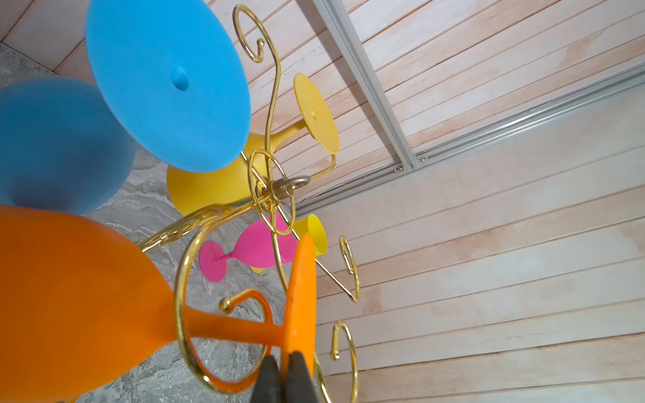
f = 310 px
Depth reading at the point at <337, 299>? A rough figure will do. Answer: around 0.91 m
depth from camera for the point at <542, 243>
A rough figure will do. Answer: around 0.77 m
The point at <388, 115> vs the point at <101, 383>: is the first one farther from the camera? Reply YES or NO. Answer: YES
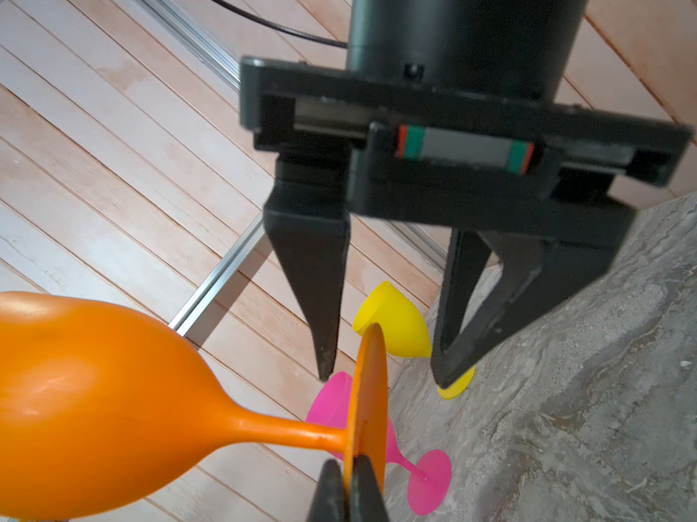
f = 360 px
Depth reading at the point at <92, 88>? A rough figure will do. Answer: around 0.65 m
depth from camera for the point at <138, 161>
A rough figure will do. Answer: around 0.65 m
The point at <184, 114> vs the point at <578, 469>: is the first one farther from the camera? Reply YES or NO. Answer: YES
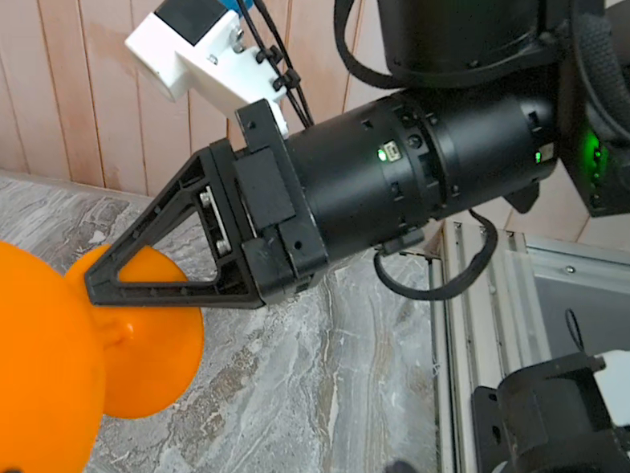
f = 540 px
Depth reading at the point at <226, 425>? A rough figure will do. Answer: around 0.50 m
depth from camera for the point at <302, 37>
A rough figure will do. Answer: around 0.59 m
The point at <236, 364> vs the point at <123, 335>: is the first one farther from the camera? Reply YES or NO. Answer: YES
